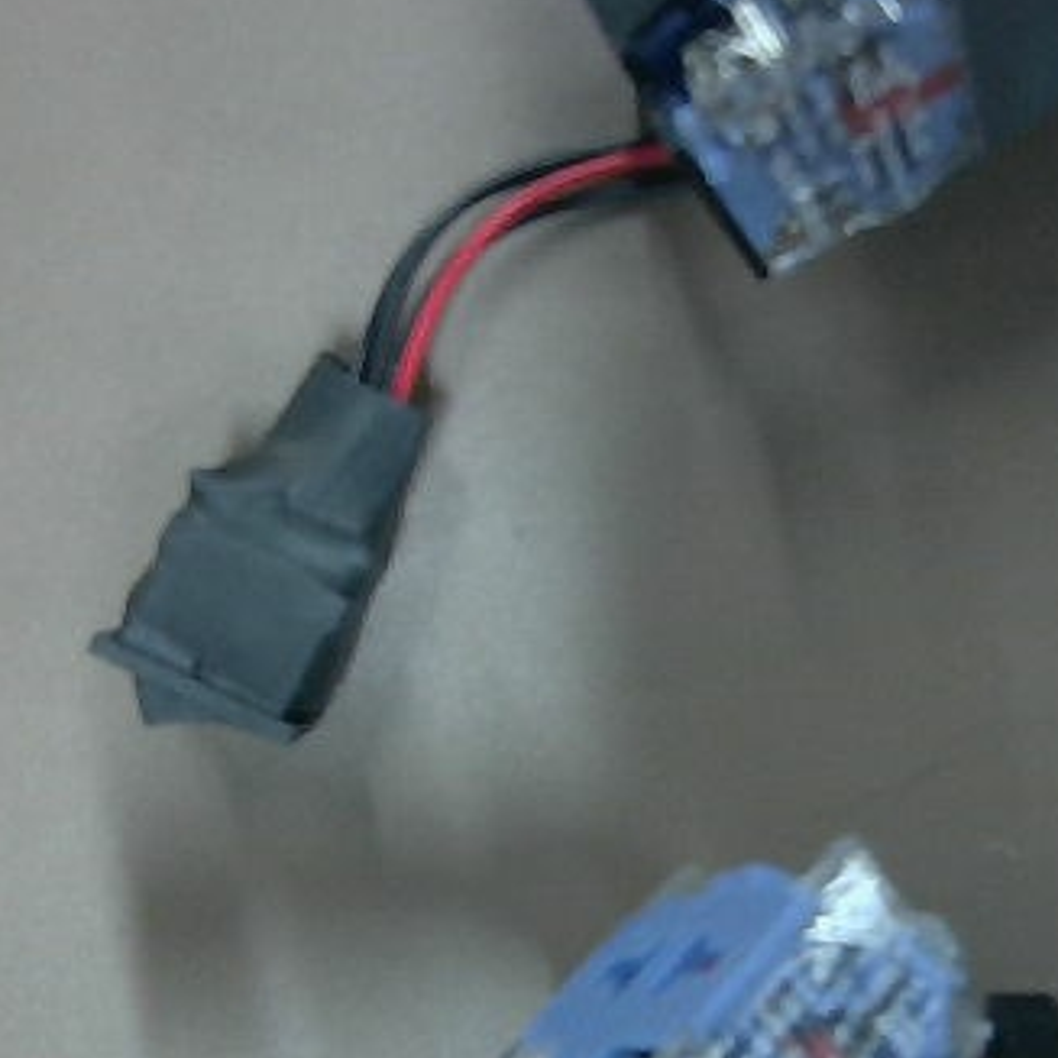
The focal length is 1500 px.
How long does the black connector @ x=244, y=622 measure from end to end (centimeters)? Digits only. 3.7
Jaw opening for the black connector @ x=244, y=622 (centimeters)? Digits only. 1.9
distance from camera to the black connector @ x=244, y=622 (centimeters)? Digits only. 14.3
